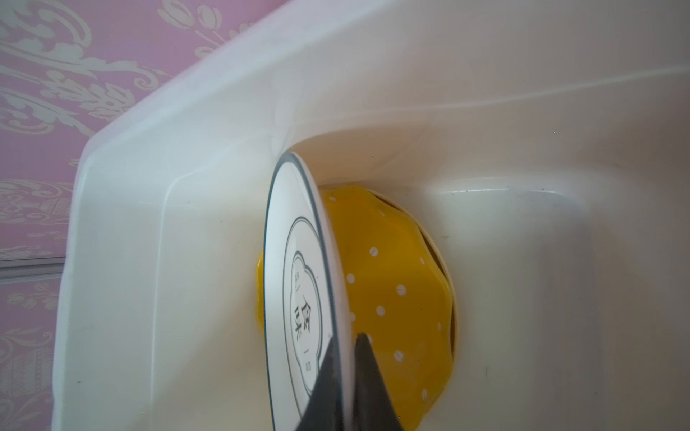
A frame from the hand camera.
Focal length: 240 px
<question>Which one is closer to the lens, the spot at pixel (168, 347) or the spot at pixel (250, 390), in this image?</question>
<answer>The spot at pixel (168, 347).</answer>
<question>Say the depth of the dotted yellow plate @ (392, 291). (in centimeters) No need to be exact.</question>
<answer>20 centimeters.</answer>
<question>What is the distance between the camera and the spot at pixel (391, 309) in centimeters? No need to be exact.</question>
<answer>20 centimeters.</answer>
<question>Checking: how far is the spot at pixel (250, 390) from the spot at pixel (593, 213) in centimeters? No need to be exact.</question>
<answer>31 centimeters.</answer>
